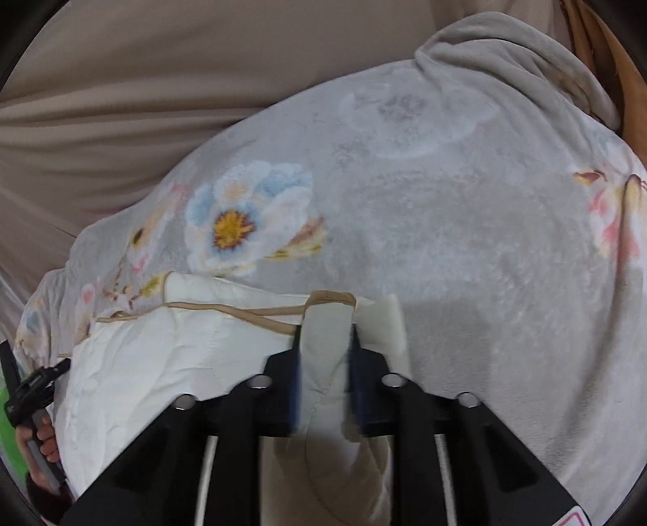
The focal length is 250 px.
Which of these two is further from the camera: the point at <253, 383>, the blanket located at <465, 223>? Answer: the blanket located at <465, 223>
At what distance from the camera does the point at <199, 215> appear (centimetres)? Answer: 27.5 centimetres
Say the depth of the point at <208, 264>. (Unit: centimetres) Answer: 24.7 centimetres
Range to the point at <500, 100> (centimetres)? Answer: 18.2 centimetres
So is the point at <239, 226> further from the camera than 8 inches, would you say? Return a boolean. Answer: true
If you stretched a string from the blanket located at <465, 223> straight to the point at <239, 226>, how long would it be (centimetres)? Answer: 21.4 centimetres
